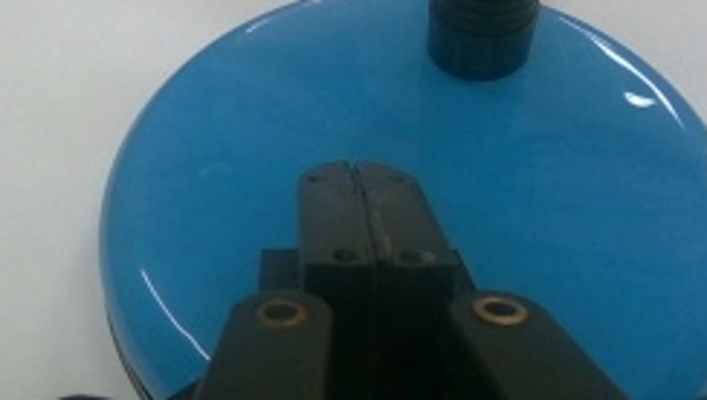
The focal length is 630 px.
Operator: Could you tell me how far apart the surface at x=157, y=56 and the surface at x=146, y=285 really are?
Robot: About 9.8 cm.
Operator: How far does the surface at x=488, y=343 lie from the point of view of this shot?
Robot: About 7.0 cm.
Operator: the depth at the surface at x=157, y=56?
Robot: About 19.3 cm.
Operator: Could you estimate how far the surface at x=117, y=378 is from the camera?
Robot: About 13.1 cm.
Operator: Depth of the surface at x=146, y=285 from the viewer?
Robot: About 12.0 cm.
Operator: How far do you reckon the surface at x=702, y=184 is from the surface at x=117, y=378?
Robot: About 13.0 cm.
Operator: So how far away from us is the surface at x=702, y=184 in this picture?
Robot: About 13.5 cm.
